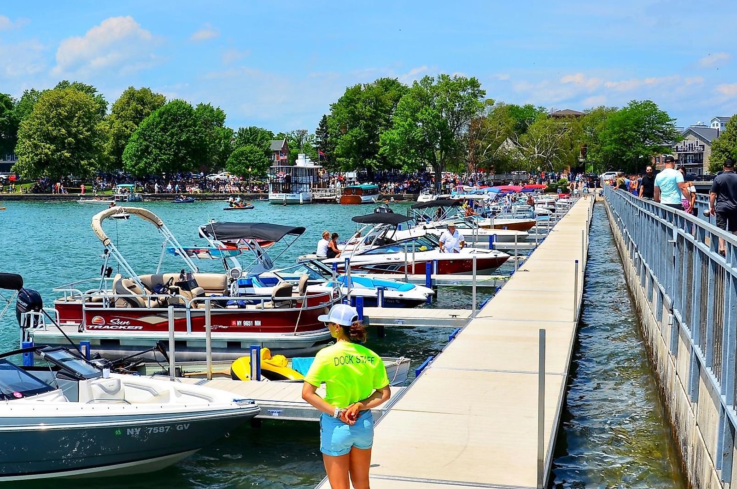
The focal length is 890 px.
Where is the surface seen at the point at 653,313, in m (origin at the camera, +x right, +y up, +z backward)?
(5.23, -1.26, -16.78)

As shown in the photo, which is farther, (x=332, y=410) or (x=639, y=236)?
(x=639, y=236)

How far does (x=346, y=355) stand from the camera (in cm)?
666

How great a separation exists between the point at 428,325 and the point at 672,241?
8.64 metres

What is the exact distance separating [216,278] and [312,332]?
105 inches

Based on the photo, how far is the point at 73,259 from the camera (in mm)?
48869

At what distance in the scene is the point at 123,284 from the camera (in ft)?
67.3

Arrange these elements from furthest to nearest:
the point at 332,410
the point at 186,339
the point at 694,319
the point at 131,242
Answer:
the point at 131,242 > the point at 186,339 > the point at 694,319 > the point at 332,410

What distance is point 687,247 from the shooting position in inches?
436

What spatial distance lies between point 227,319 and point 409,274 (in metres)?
11.1

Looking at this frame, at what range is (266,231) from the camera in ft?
76.1

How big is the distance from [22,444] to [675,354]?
342 inches

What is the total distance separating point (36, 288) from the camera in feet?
116

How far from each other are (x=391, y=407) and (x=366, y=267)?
18374 millimetres

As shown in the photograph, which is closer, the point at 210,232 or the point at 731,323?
the point at 731,323

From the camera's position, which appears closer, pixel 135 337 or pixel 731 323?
pixel 731 323

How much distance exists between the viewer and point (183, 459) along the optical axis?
12498 mm

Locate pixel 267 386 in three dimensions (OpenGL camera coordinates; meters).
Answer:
(-1.69, -2.37, -14.70)

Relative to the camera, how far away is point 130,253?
5742 centimetres

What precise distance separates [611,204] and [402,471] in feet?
156

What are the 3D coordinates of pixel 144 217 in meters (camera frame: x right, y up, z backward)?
(-5.34, 0.65, -20.85)

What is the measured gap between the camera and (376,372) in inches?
263

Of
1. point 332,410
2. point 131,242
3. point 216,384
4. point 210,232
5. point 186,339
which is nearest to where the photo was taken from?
point 332,410
